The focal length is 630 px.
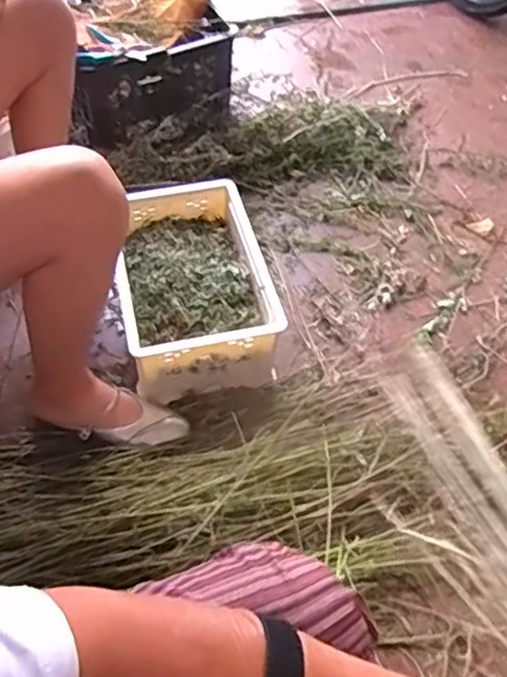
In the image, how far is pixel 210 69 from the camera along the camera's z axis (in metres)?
1.31

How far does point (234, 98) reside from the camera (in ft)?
4.75

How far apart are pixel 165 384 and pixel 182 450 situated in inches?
4.75

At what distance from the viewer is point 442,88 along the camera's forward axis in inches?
65.69

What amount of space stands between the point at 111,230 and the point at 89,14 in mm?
914

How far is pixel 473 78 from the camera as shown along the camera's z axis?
67.24 inches

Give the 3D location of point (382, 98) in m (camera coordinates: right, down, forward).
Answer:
(0.319, -0.599, 1.572)

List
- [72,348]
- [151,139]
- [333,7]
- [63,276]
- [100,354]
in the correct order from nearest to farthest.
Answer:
1. [63,276]
2. [72,348]
3. [100,354]
4. [151,139]
5. [333,7]

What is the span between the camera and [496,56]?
1.80m

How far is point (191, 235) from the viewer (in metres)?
1.12

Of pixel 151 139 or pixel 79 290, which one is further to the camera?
pixel 151 139

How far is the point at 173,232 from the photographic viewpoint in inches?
44.47

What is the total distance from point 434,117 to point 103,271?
1.17m

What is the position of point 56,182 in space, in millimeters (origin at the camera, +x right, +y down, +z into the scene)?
(-195, -154, 598)

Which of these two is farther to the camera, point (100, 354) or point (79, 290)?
point (100, 354)

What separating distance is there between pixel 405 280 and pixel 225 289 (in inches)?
15.44

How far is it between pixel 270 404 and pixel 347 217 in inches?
20.02

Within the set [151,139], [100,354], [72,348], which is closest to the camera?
[72,348]

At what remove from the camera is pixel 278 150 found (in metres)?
1.38

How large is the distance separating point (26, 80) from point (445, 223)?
2.870ft

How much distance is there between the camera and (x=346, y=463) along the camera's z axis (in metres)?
0.94

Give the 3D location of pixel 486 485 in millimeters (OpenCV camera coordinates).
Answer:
(158, 100, 459)

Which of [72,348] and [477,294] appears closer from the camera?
[72,348]
